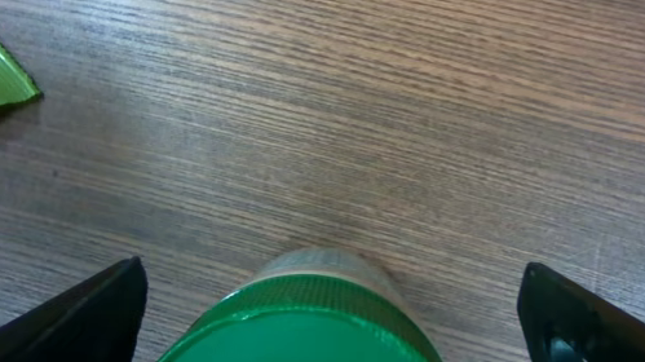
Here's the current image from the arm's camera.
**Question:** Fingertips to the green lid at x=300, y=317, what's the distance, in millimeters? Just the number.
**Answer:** 25

